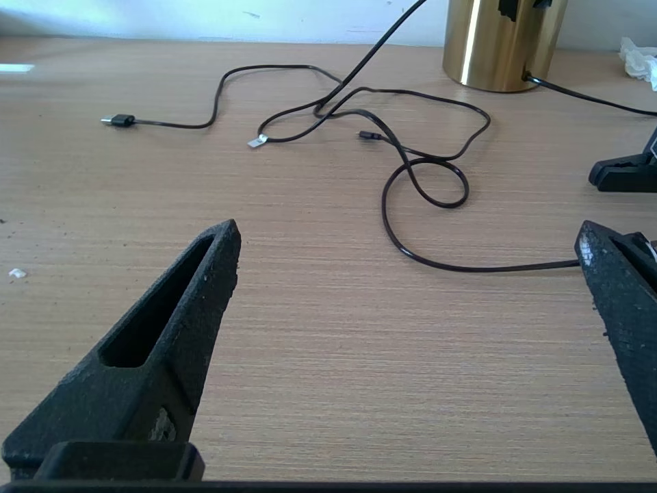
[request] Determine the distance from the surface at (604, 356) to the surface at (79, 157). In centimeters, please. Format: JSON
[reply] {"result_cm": 45.0}
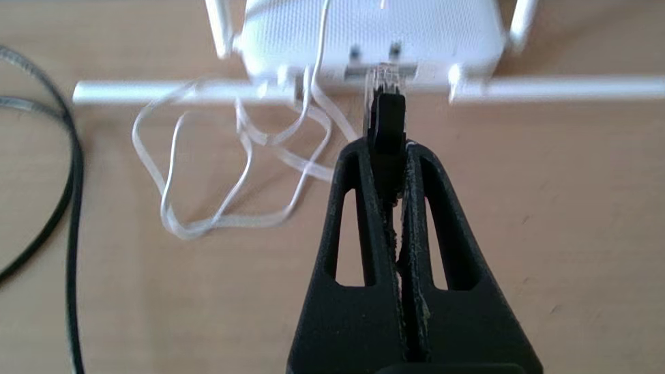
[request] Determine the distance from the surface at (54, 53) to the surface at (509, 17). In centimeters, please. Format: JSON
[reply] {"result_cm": 39.6}
